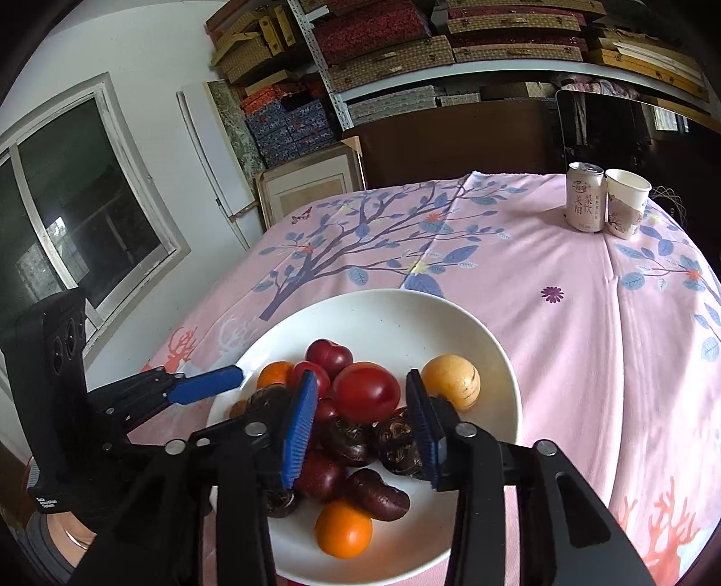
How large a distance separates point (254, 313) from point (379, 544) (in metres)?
0.344

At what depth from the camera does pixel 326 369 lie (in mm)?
218

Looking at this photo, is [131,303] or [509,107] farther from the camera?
[131,303]

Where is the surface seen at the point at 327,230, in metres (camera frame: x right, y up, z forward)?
(-0.069, 0.151, 0.529)

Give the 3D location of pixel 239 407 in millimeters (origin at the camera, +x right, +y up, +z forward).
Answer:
(-103, -84, 207)

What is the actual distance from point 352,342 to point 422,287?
0.349 ft

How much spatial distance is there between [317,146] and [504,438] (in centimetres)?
149.2

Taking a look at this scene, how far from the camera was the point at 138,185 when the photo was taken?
0.923m

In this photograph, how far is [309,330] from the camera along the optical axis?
0.285 meters

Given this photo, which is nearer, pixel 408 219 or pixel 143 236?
pixel 408 219

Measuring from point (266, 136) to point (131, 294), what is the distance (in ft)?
3.678

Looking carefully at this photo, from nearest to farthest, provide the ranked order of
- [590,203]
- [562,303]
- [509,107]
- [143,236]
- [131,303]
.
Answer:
[562,303] < [590,203] < [509,107] < [131,303] < [143,236]

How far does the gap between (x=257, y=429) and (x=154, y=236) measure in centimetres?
147.3

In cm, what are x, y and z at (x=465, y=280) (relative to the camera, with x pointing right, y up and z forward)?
(11.7, 3.0, 30.1)

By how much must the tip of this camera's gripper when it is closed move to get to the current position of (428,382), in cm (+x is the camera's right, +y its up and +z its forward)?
(4.3, -1.4, 4.8)

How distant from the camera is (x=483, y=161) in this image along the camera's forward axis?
3.011 ft

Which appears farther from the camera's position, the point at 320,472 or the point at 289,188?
the point at 289,188

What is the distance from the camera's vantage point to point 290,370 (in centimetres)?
21.6

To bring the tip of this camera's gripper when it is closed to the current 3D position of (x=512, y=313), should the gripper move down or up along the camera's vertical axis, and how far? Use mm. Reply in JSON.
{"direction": "up", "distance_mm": 31}

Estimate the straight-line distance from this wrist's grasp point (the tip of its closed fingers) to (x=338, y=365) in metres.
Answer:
0.093

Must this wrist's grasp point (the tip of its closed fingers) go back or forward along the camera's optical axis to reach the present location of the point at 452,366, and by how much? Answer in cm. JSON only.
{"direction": "forward", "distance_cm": 4.4}

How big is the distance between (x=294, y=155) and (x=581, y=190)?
144.9 cm

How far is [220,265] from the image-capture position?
1341mm

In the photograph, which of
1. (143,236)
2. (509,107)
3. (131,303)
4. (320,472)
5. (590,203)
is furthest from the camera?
(143,236)

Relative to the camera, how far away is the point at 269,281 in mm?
452

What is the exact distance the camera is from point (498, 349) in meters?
0.179

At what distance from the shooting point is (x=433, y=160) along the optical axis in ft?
3.323
